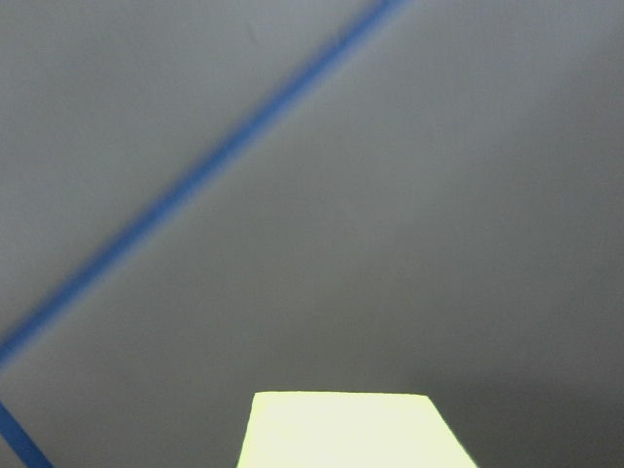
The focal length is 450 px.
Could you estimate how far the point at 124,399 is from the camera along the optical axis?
0.636 feet

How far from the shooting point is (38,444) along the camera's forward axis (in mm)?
192

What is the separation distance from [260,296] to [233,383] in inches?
1.53

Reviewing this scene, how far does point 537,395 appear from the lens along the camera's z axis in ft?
0.642

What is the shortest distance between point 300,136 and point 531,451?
6.68 inches

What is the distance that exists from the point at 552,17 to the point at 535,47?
0.052 feet

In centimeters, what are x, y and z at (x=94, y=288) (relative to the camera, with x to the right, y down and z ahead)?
(-9.4, 2.4, 19.6)

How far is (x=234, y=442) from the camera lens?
19.4cm

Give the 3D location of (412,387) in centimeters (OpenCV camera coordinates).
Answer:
(4.3, 6.6, 19.5)

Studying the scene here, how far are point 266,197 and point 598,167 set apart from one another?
148 millimetres

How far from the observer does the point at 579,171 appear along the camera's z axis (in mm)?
201

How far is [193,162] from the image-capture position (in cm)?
20.0

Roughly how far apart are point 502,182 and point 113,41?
183mm

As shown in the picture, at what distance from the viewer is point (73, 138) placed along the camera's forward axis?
0.199m

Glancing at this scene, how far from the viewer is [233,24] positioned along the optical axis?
0.202m

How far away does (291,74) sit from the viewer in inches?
7.94

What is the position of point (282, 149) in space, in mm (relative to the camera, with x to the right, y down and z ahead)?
(-13, -37, 200)

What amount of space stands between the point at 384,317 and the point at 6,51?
8.00 inches
